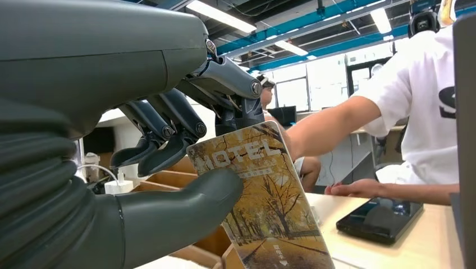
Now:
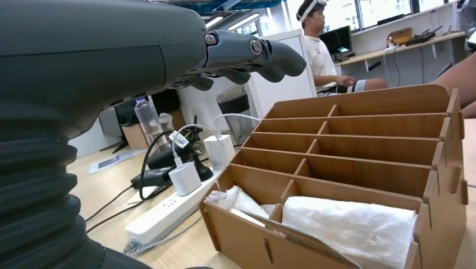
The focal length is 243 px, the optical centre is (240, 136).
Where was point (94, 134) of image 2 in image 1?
hidden
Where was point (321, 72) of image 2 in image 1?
hidden
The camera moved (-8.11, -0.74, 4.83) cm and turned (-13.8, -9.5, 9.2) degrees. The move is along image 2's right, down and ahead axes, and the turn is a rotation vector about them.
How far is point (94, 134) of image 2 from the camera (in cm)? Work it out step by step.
Match in image 1: hidden, so can't triangulate
Depth ≈ 121.3 cm
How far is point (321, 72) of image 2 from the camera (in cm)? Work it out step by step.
Match in image 1: hidden, so can't triangulate
Depth ≈ 138.4 cm
